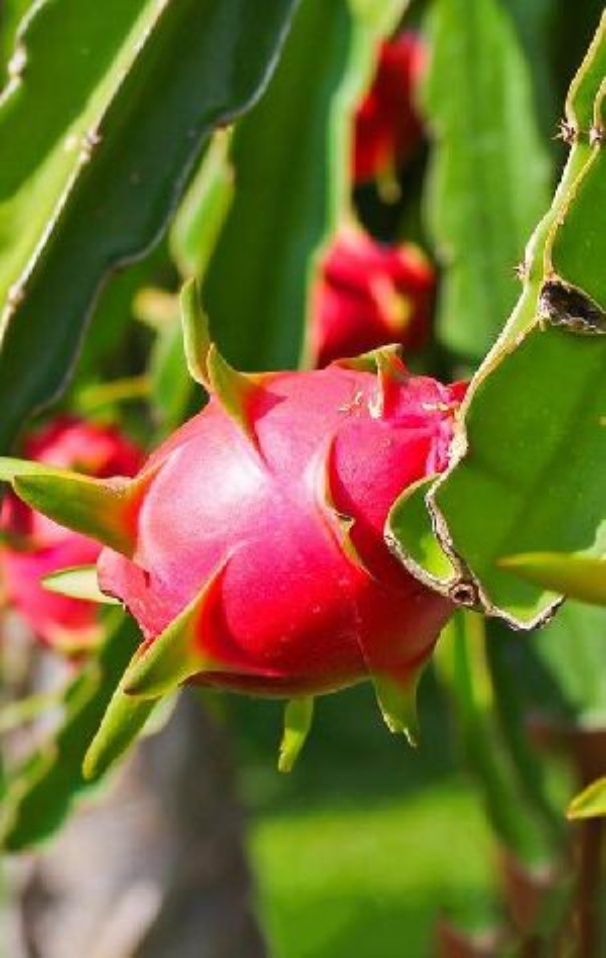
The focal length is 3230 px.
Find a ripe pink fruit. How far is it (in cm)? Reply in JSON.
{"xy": [285, 534], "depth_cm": 83.5}
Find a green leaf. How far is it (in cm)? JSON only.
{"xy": [489, 740], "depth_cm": 126.4}
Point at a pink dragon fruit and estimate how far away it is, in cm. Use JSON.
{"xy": [388, 110], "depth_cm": 137.7}
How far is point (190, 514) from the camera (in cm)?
84.3
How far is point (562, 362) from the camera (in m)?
0.858
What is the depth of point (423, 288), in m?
1.338
